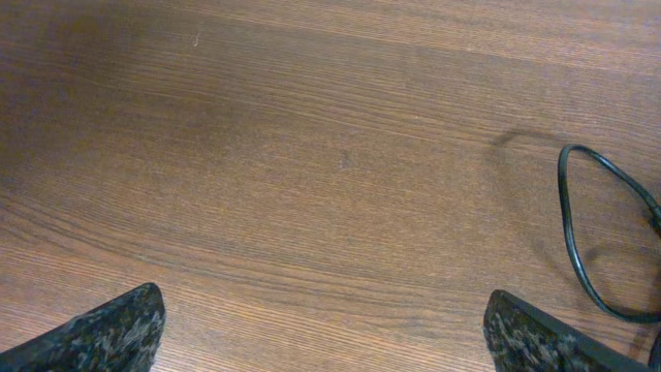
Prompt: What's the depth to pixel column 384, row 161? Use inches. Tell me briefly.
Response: The distance between the lens and pixel column 384, row 161 is 12.2 in.

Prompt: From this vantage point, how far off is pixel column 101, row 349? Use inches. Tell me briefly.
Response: In camera coordinates, pixel column 101, row 349 has a depth of 2.7 in.

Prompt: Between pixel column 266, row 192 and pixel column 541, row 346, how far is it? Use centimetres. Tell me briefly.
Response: The distance of pixel column 541, row 346 from pixel column 266, row 192 is about 25.9 cm.

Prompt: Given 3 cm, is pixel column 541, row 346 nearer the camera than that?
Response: No.

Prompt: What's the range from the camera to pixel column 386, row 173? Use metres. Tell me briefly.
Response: The depth of pixel column 386, row 173 is 0.307 m.

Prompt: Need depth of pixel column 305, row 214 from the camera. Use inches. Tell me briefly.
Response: Along the camera's viewing axis, pixel column 305, row 214 is 11.8 in out.

